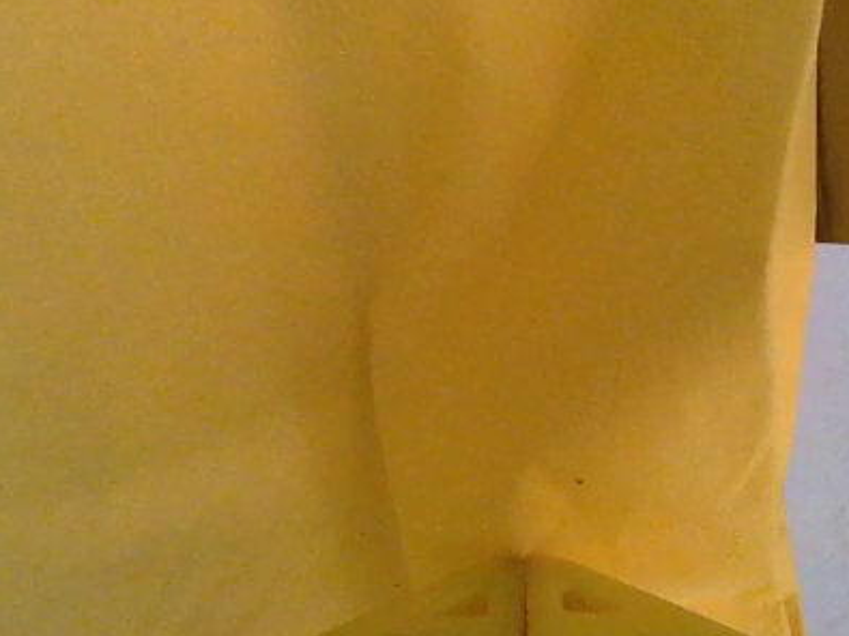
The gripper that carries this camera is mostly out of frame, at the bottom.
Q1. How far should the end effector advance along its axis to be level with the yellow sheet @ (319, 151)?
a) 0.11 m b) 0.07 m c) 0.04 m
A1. c

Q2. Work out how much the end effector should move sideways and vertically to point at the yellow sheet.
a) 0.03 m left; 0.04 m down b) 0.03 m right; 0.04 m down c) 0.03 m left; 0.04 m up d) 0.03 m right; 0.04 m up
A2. c

